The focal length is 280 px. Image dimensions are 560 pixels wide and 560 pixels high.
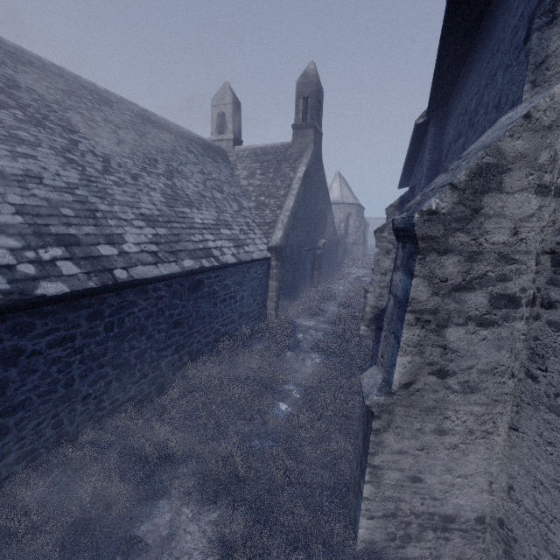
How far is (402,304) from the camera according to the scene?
2.79 metres

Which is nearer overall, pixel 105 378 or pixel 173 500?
pixel 173 500

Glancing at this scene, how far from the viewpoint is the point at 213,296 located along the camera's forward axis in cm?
802

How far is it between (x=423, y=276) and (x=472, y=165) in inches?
40.3

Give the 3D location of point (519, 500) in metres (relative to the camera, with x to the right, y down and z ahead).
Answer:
(2.41, 2.22, 2.81)

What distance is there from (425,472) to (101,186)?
7.92 metres

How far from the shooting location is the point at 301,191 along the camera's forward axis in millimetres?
13648

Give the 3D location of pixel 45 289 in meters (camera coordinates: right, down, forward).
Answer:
(-3.33, 0.13, 3.98)

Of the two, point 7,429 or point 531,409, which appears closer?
point 531,409

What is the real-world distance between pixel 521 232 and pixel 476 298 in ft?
2.27

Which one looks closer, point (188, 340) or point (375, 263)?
point (188, 340)

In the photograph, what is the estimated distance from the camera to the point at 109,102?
10.7 meters

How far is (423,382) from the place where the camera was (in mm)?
2793

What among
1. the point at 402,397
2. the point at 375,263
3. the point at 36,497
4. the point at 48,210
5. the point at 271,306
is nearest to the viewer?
the point at 402,397

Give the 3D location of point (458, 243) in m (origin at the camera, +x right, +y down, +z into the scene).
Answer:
(1.61, -0.33, 2.53)

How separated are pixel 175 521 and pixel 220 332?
16.8 feet

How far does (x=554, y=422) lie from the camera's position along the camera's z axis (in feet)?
8.29

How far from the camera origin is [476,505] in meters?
2.99

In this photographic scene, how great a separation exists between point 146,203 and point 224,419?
18.6 feet

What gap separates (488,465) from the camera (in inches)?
114

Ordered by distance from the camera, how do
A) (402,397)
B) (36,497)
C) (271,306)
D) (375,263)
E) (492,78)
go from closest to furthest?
(402,397)
(36,497)
(492,78)
(375,263)
(271,306)

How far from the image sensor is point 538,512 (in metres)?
2.66

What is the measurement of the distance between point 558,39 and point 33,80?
11.5 m
